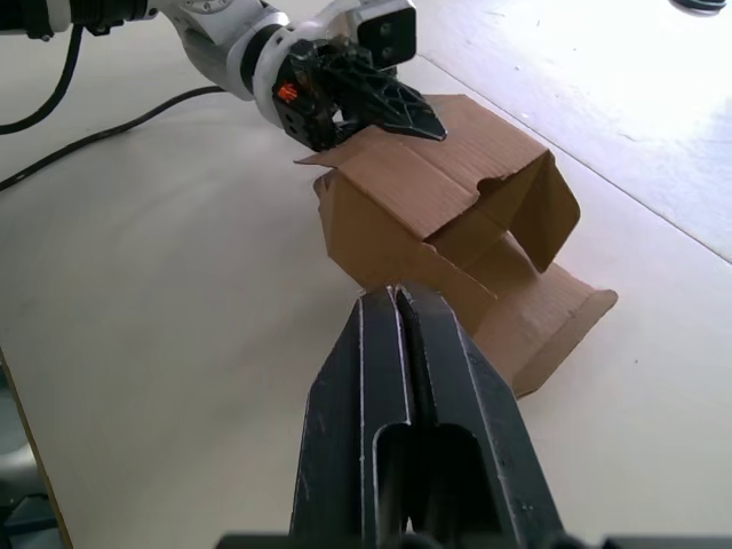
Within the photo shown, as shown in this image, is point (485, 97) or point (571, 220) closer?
point (571, 220)

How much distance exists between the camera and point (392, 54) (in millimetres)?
278

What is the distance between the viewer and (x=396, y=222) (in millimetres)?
216

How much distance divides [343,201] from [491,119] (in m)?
0.099

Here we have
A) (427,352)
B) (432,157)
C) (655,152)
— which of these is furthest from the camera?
(655,152)

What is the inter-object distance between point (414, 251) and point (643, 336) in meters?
0.157

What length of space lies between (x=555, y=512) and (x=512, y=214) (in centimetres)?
24.0

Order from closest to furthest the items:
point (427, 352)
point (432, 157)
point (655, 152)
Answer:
1. point (427, 352)
2. point (432, 157)
3. point (655, 152)

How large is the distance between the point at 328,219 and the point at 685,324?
8.92 inches

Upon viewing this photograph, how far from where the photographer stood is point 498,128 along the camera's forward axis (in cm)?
25.0

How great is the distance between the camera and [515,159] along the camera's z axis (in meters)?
0.237

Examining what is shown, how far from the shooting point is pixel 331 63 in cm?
24.8

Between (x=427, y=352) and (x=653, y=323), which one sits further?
(x=653, y=323)

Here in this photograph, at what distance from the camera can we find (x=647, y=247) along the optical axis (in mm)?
307

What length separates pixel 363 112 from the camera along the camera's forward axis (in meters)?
0.249

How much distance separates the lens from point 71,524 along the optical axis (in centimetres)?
20.8

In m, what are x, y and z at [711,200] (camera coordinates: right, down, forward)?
(0.263, -0.055, 0.337)

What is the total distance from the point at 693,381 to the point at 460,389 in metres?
0.257

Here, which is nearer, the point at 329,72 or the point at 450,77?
the point at 329,72

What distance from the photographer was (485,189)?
24.5 centimetres

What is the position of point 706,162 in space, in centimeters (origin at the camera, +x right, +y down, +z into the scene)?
(27.7, -9.0, 36.0)

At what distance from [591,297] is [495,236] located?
7.1 cm

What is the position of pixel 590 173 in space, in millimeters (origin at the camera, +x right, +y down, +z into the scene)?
(175, -78, 346)
